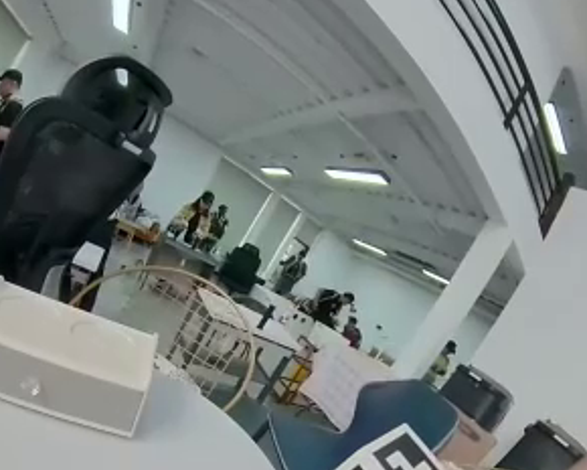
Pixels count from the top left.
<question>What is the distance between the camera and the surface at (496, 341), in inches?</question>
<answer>That's 112.7 in.</answer>
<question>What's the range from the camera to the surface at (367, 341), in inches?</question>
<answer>185.9 in.</answer>
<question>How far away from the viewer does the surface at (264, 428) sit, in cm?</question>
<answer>Roughly 93.7 cm from the viewpoint.</answer>
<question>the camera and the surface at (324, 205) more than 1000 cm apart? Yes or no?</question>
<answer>No.</answer>
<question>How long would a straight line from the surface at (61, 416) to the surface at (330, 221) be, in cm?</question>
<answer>Best guess: 527.9 cm.</answer>
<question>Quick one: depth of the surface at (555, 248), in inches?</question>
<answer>117.2 in from the camera.</answer>
